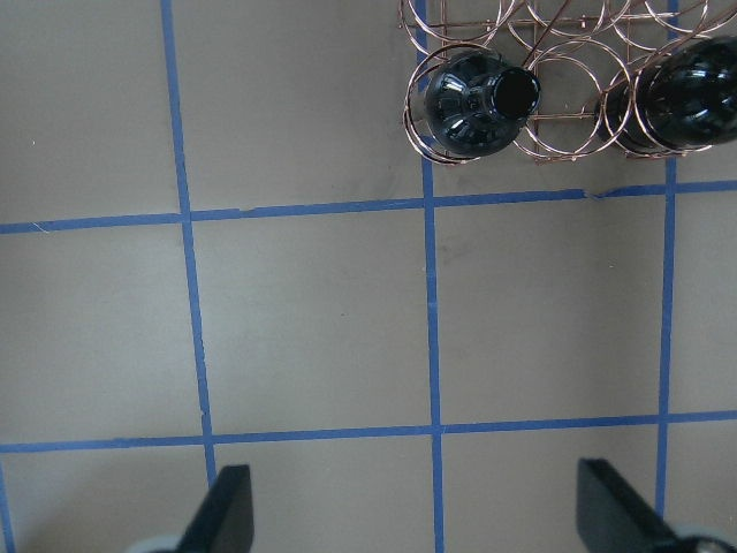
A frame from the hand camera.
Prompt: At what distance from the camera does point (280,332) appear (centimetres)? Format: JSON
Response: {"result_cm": 55.6}

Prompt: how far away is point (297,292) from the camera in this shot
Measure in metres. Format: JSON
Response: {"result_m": 0.549}

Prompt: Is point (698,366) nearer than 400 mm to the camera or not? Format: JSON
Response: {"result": false}

